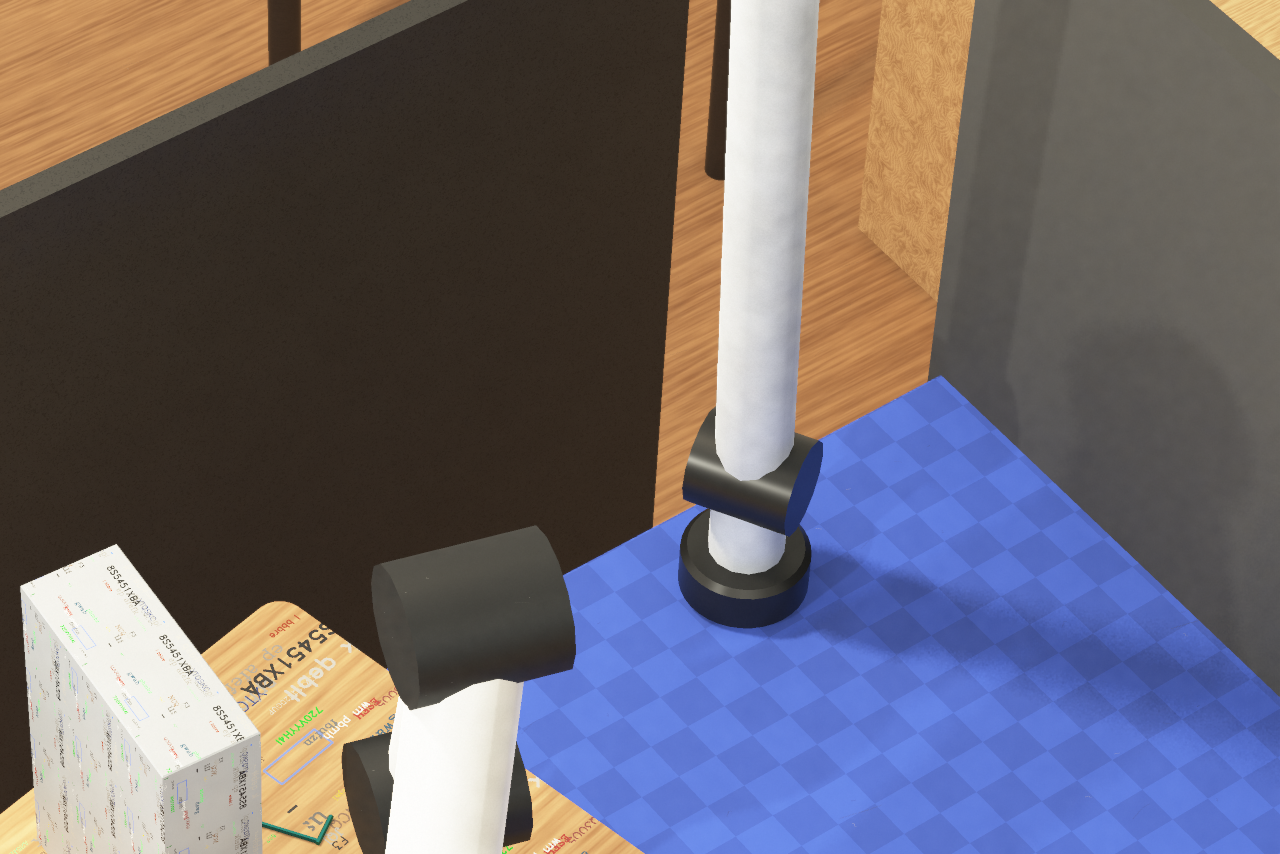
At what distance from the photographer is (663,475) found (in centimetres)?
417.9

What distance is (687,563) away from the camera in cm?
311.4

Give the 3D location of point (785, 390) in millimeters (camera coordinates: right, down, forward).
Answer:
(85, -21, 2987)

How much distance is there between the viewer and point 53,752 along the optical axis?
2.889 m

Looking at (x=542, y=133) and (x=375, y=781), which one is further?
(x=542, y=133)

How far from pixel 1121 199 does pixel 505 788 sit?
1.918 feet

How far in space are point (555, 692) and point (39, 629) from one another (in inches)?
15.18

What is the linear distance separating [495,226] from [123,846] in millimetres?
697

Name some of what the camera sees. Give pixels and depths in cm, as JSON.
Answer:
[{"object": "hex key", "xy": [300, 835], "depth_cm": 299.4}]

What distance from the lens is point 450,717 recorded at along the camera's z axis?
104.33 inches

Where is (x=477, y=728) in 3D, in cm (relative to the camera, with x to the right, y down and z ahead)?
(-8.4, 15.6, 265.3)

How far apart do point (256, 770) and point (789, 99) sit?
1.528 feet

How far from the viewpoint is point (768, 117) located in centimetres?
279.3

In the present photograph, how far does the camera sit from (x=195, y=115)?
3150mm

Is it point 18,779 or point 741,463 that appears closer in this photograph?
point 741,463

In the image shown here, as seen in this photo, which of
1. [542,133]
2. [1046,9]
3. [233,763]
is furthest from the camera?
[542,133]

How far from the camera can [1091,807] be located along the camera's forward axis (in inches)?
119.69

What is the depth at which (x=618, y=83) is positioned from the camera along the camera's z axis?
338.9 cm
